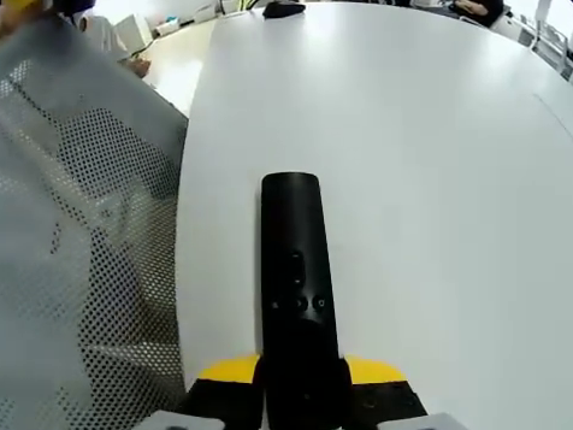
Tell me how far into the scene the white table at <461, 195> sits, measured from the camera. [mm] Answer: 164 mm.
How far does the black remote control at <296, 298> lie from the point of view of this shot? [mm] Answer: 121 mm.
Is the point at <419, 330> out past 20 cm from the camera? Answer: No.
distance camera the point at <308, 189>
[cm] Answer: 15.2 cm.
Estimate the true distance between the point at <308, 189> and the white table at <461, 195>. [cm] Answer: 12.3 cm.
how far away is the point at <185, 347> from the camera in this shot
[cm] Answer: 13.0 cm.
